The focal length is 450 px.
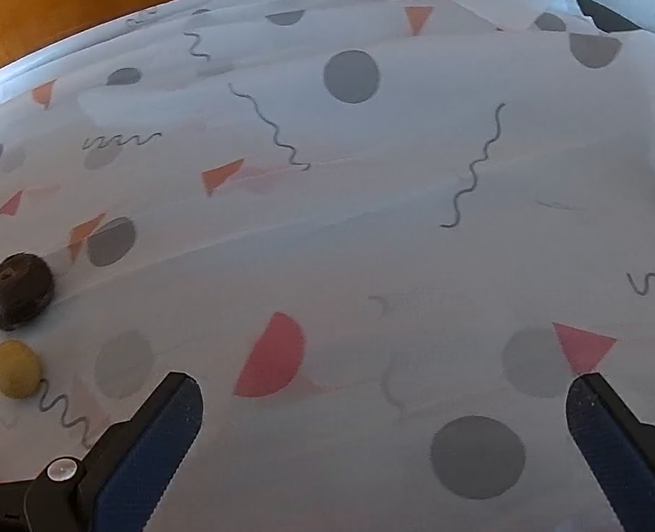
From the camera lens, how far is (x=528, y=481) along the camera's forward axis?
0.12 m

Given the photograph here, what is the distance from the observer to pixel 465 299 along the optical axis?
0.17 meters

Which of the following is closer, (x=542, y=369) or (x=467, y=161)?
(x=542, y=369)

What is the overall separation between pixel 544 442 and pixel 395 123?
17.5cm

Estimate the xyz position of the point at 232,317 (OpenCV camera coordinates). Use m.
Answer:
(-0.039, 0.021, 0.177)

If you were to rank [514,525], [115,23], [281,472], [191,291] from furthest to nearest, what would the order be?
[115,23] > [191,291] > [281,472] > [514,525]

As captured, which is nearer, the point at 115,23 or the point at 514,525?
the point at 514,525

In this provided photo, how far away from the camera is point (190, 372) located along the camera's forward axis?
0.16 meters

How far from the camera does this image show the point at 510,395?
0.14 meters

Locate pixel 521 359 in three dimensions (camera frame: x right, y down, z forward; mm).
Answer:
(70, 35, 150)

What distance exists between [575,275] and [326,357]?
0.11 meters

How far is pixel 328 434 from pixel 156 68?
0.29 metres

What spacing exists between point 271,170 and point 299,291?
8.0 cm

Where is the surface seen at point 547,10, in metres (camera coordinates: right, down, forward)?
(0.189, -0.226, 0.309)

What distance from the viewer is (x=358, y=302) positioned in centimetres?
17.4

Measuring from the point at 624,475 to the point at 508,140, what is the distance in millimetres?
187

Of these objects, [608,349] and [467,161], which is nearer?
[608,349]

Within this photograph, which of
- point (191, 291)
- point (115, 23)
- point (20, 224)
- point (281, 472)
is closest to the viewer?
point (281, 472)

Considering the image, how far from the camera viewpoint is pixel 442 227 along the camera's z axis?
191 millimetres

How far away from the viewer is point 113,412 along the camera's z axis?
15.7 cm

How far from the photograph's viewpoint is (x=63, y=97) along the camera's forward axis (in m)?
0.29

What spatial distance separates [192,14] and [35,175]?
218 mm

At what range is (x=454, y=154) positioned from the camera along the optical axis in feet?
0.71
